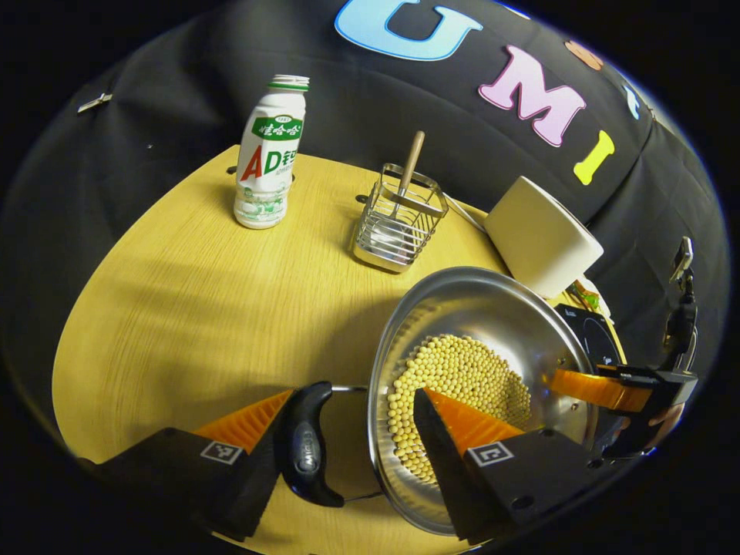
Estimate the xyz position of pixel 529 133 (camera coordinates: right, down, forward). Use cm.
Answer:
(46.7, -47.3, 48.3)

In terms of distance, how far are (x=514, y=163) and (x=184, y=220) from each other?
2.616 feet

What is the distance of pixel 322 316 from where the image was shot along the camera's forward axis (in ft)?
0.68

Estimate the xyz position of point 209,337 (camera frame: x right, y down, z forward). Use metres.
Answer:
(-0.121, 0.051, 0.153)

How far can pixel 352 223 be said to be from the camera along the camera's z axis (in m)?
0.32

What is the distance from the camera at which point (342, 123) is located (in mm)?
445

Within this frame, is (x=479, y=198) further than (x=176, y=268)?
Yes

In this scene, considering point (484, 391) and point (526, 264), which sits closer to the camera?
point (484, 391)

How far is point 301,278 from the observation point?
227mm

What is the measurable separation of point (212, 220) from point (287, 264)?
11.2 cm

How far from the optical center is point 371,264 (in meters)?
0.28

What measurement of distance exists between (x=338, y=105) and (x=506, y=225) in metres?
0.45

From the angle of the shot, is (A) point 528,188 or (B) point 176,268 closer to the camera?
(B) point 176,268

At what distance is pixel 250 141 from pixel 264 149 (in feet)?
0.06

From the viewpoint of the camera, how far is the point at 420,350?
217mm

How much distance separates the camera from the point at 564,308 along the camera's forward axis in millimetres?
296

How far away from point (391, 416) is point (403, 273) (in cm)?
18.3

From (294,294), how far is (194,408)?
140 mm

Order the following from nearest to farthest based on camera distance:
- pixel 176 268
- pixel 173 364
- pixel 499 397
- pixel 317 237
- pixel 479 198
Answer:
1. pixel 173 364
2. pixel 176 268
3. pixel 499 397
4. pixel 317 237
5. pixel 479 198

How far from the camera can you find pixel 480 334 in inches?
9.97

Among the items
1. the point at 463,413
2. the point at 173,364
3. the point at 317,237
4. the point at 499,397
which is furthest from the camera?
the point at 317,237

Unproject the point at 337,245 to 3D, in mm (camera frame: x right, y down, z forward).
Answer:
(-37, -42, 280)

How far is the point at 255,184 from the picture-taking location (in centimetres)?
20.4
